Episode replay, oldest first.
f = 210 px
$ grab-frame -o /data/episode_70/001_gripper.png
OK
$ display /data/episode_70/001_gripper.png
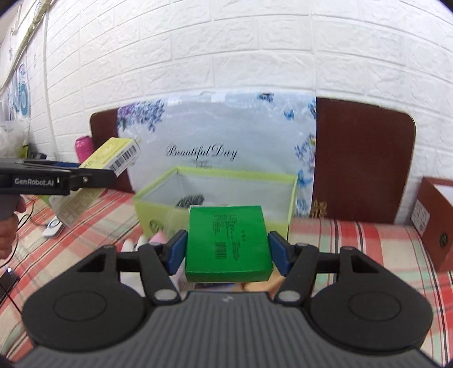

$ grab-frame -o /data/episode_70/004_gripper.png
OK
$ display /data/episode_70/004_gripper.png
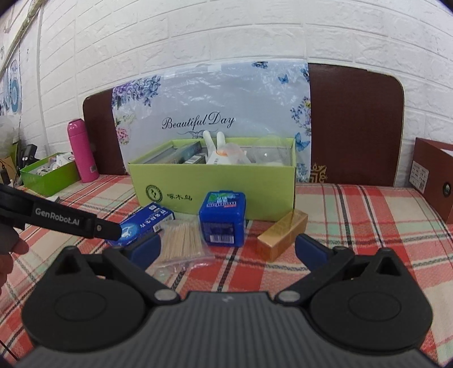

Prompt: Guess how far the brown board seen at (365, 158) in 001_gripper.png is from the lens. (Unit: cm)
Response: 33.2 cm

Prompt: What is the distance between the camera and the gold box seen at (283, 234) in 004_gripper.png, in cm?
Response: 23.9 cm

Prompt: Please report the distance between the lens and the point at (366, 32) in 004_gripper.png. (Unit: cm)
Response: 27.4 cm

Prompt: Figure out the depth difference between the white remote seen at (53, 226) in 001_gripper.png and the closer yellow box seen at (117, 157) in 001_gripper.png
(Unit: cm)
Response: 19.6 cm

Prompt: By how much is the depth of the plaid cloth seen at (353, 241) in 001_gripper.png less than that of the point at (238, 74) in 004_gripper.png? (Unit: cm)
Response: 4.9 cm

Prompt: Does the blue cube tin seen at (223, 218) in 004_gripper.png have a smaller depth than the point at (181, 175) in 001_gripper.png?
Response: Yes

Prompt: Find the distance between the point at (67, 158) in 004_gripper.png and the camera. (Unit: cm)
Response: 55.5 cm

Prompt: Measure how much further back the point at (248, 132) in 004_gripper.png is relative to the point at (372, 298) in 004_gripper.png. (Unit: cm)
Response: 37.2 cm

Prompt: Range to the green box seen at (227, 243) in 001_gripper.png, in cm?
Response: 12.7 cm

